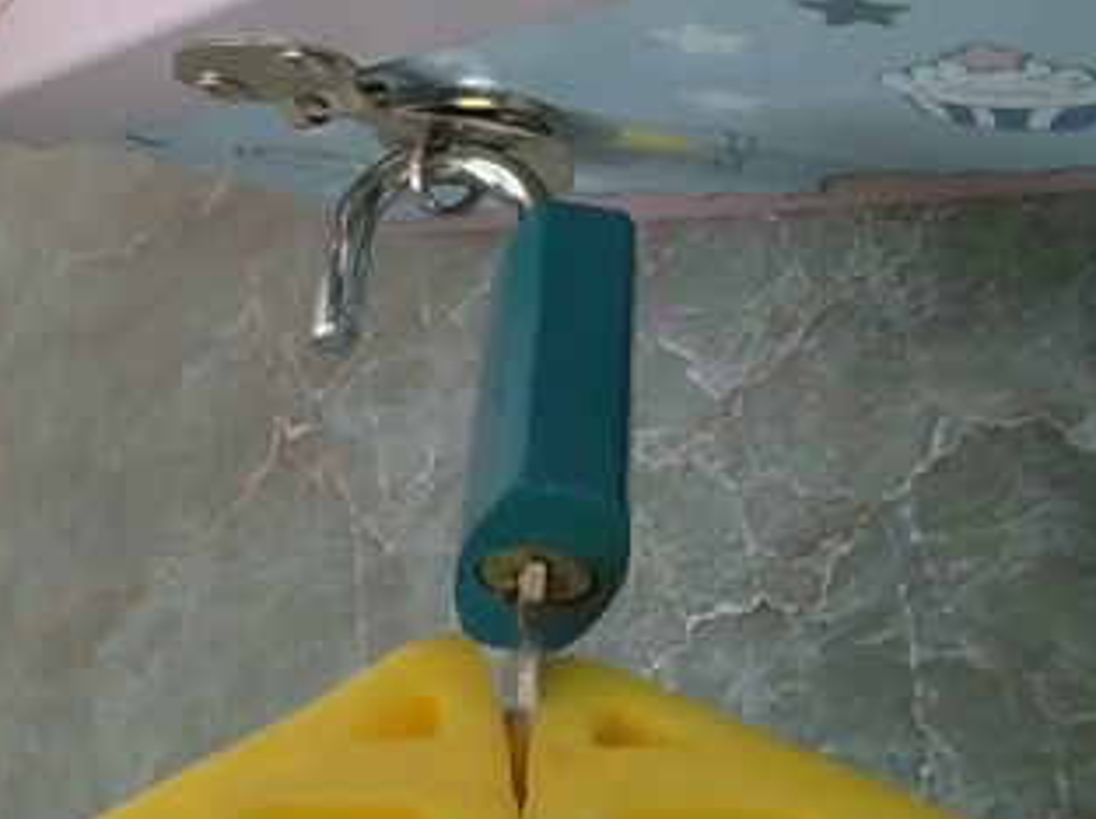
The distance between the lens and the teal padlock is 85 millimeters.
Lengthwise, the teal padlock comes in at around 30 millimeters.
